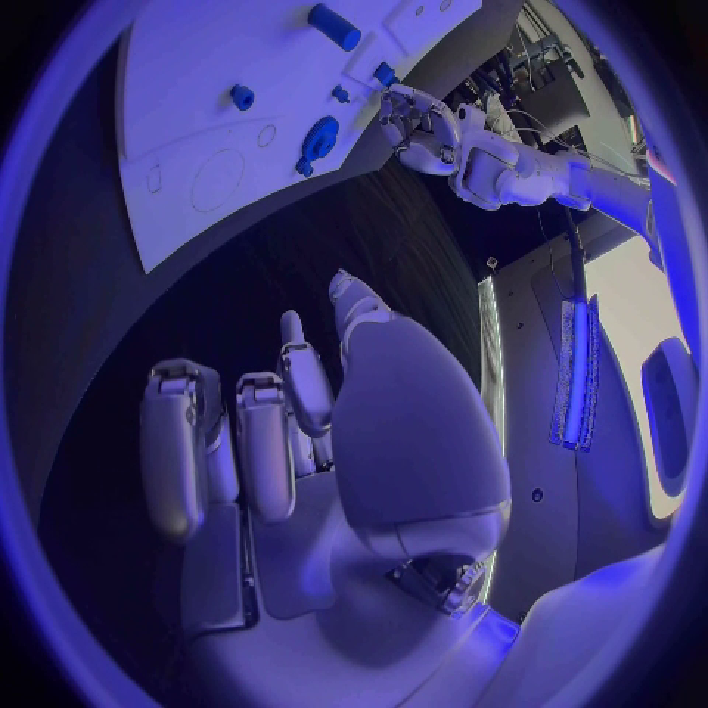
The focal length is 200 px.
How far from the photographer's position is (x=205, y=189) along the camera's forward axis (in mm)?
138

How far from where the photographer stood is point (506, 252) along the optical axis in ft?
7.429

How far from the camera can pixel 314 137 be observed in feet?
0.658

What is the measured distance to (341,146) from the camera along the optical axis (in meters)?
0.294

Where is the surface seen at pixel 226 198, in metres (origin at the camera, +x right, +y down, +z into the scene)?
(-0.140, -0.142, 0.176)

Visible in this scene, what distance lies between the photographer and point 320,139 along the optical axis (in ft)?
0.684

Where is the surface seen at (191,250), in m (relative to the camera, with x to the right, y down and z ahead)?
(-0.203, -0.106, 0.195)

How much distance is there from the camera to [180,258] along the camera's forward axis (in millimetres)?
185

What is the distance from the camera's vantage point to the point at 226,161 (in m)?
0.134

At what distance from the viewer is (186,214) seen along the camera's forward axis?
0.138 metres

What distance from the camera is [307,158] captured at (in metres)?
0.227
